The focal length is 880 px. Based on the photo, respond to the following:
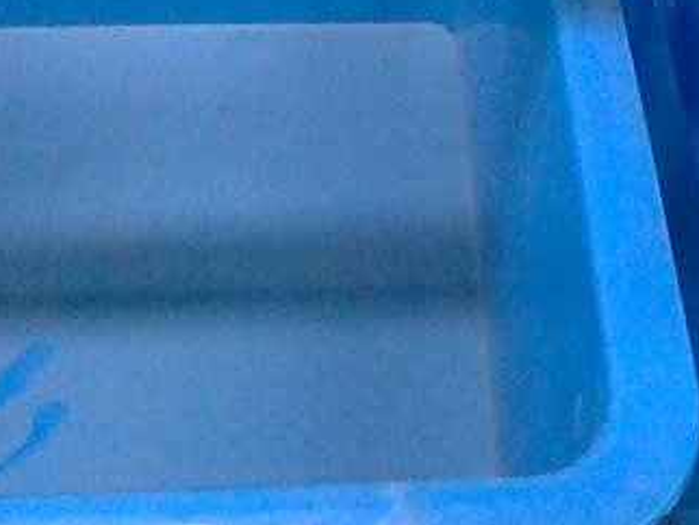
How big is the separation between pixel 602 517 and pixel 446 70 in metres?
0.32

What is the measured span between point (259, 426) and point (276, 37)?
20.0cm

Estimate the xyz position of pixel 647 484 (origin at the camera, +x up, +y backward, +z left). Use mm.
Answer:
(-35, -131, -47)

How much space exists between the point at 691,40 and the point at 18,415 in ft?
0.87

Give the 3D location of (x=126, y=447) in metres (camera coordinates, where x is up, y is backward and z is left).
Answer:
(-0.068, -0.326, 0.080)

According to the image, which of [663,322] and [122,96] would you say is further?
[122,96]

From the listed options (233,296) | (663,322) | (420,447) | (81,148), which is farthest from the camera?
(81,148)

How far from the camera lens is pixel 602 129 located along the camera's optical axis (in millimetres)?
180

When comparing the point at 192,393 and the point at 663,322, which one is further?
the point at 192,393

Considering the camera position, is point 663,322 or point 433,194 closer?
point 663,322

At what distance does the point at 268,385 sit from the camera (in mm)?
336

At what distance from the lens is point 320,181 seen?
15.39 inches

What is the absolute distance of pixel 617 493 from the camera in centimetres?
13.1

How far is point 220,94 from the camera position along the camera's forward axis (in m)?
0.42

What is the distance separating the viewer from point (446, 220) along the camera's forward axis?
373 mm

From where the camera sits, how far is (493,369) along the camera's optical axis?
12.78 inches

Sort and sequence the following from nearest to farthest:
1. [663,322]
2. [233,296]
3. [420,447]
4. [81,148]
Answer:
[663,322]
[420,447]
[233,296]
[81,148]

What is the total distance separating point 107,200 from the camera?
396 millimetres

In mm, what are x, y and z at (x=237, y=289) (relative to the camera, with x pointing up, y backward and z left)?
(-12, -363, 44)

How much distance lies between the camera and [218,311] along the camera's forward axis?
1.174ft

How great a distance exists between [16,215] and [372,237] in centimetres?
15.0

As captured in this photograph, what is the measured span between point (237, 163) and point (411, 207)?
0.08 metres

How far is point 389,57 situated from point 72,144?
0.15 m
